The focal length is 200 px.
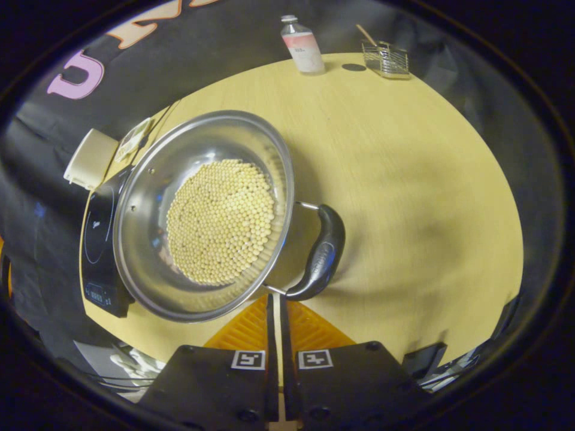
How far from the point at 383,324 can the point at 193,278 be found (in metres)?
0.24

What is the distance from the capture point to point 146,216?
0.25 meters

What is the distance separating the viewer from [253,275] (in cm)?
20.3

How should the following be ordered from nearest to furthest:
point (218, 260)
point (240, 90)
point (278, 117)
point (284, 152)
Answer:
1. point (284, 152)
2. point (218, 260)
3. point (278, 117)
4. point (240, 90)

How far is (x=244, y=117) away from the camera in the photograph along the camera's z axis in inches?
7.66

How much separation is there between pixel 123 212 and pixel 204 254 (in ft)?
0.52

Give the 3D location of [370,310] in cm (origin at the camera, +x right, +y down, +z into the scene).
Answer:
(8.9, 11.1, 16.3)

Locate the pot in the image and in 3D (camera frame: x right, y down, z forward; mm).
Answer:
(202, 215), at (-120, 0, 252)

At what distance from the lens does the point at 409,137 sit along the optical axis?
0.693 feet

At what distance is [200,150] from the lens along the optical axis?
25.9cm

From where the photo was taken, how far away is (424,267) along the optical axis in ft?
0.53

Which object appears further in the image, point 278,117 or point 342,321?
point 278,117

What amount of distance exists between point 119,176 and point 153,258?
24.1cm

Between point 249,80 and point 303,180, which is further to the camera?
point 249,80

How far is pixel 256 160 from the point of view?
24.0 cm

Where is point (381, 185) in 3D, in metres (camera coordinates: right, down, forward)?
(0.110, -0.040, 0.203)

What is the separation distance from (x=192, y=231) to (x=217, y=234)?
1.79 inches

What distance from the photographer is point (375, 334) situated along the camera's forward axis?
151 mm
